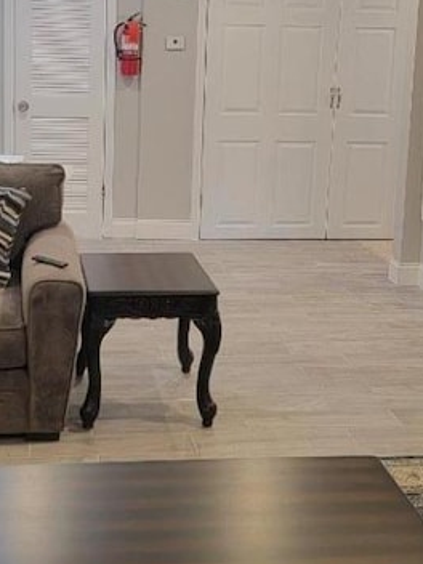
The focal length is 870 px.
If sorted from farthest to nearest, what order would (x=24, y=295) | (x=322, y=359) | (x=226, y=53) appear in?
1. (x=226, y=53)
2. (x=322, y=359)
3. (x=24, y=295)

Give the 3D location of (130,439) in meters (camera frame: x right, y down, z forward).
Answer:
(-0.31, 0.58, 3.34)

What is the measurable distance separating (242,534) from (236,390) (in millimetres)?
1879

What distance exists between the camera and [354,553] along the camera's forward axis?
192 cm

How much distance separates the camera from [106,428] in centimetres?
342

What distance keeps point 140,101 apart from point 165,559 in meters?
4.64

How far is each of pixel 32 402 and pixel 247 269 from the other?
9.04ft

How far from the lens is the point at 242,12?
6077 millimetres

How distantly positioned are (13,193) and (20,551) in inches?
79.3

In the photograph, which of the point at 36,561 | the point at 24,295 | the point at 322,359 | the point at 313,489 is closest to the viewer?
the point at 36,561

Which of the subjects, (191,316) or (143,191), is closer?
(191,316)

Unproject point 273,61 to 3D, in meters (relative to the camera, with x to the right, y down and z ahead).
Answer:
(0.45, -1.61, 6.23)

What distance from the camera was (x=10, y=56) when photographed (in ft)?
19.3

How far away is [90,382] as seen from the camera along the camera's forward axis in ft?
11.0

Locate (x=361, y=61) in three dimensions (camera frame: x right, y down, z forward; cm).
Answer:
(111, -163, 635)

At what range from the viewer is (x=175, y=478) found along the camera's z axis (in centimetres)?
218

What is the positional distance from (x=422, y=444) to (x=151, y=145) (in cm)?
341

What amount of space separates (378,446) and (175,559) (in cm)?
170

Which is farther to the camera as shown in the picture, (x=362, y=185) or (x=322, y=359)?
(x=362, y=185)

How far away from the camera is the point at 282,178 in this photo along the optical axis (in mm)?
6507

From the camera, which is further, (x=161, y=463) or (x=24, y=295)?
(x=24, y=295)

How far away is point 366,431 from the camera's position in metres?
3.53

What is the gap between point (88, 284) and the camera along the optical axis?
3334 mm
